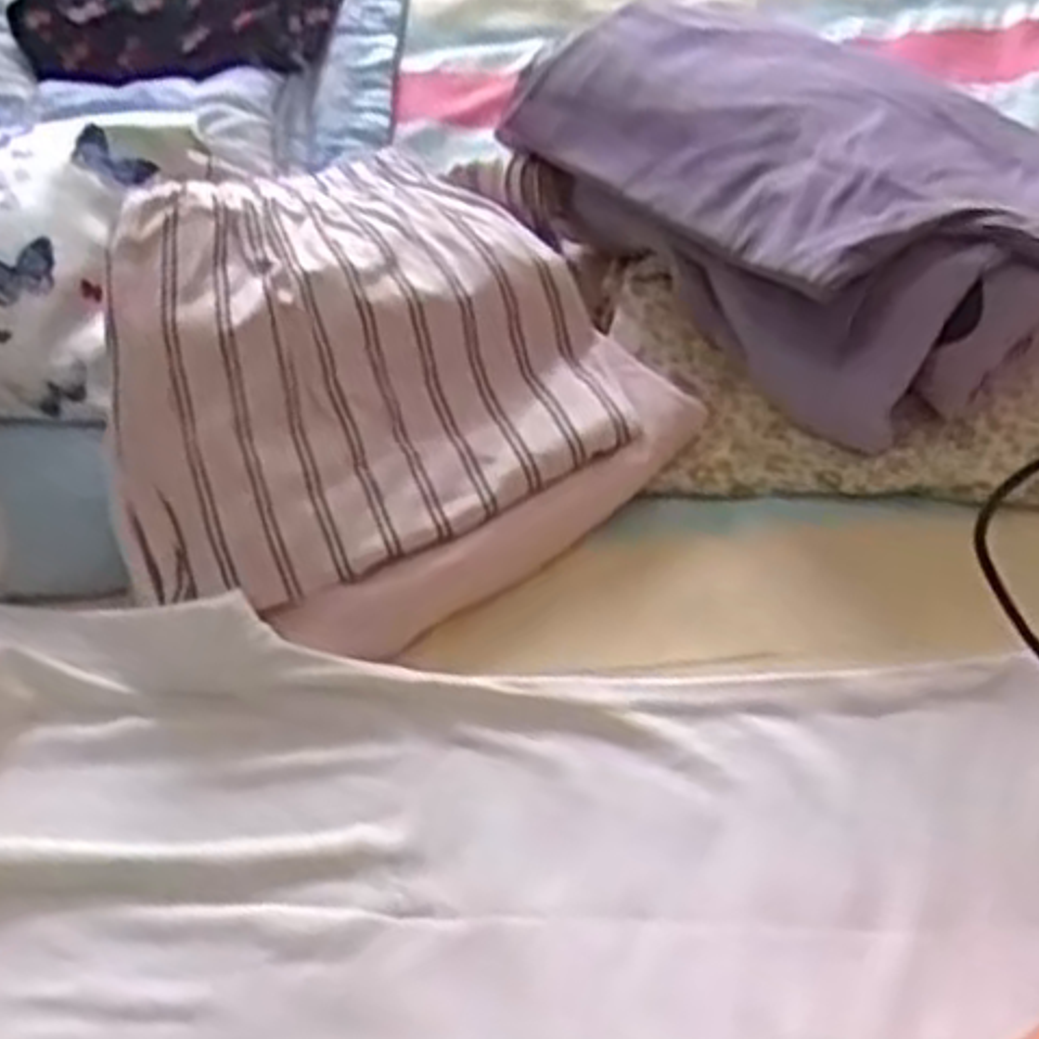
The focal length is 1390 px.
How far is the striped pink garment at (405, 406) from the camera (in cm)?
66.1
